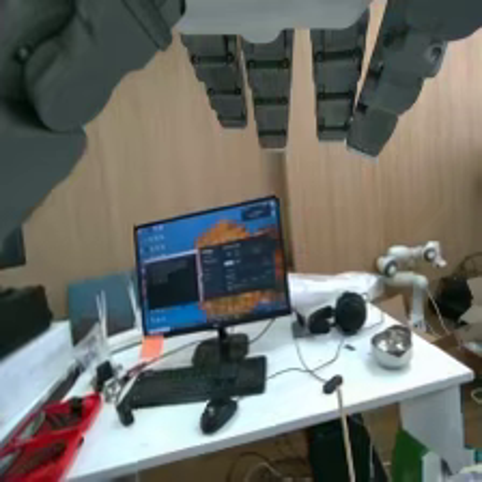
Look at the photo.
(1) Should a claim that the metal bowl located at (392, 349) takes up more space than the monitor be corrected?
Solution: Yes.
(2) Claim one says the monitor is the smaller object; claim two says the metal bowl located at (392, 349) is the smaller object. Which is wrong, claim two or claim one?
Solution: Claim one.
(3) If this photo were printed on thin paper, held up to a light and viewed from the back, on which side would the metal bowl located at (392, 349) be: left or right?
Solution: Left.
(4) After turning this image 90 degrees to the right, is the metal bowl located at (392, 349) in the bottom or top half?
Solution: Bottom.
